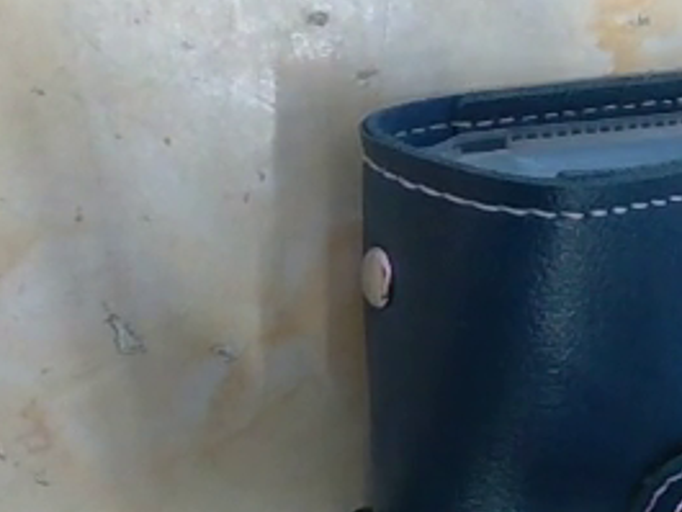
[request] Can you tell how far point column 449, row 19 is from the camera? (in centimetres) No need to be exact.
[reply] Looks like 13 cm.
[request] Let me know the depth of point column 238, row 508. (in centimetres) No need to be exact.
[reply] The camera is 14 cm from point column 238, row 508.
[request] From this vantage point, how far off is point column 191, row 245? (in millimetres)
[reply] Roughly 128 mm from the viewpoint.
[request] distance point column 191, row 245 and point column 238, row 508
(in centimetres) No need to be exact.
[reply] Roughly 4 cm.
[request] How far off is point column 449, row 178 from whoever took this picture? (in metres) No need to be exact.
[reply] Depth: 0.12 m.
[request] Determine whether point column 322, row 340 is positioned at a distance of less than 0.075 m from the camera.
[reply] No
